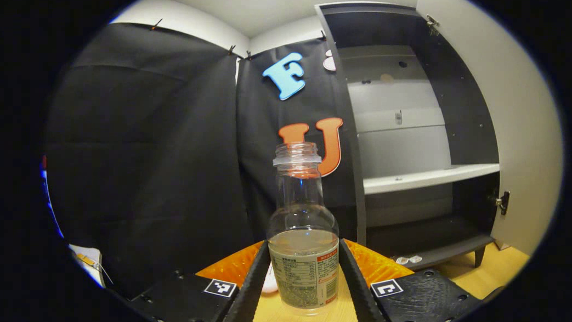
For this image, determine the depth of pixel [182, 117].
A) 42.0 centimetres
B) 70.3 centimetres
=> B
For this image, determine the depth of the bottle at [303, 250].
A) 15.4 centimetres
B) 9.1 centimetres
=> B
For this image, determine the depth of pixel [412, 161].
A) 44.9 centimetres
B) 31.8 centimetres
=> A
For this image, determine the depth of pixel [179, 128].
A) 104.5 centimetres
B) 68.9 centimetres
C) 45.4 centimetres
=> B
